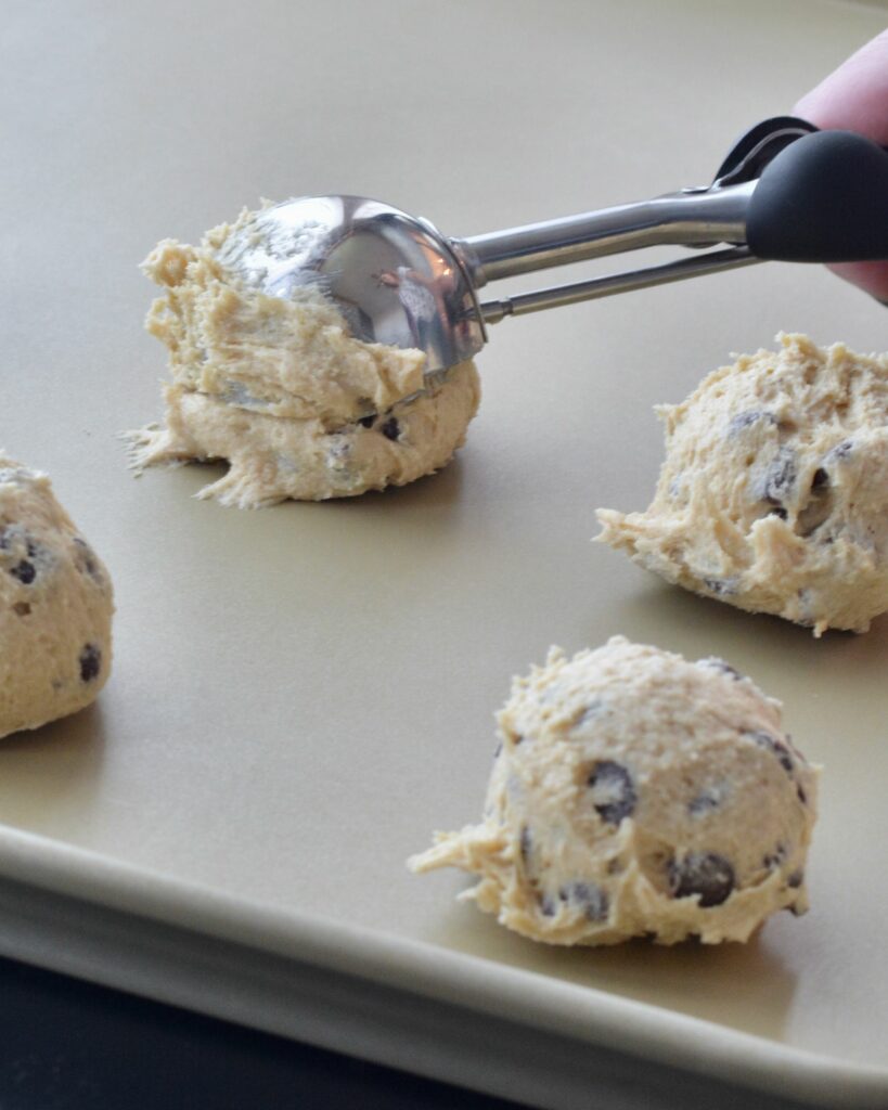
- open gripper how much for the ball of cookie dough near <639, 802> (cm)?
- Roughly 4.2cm.
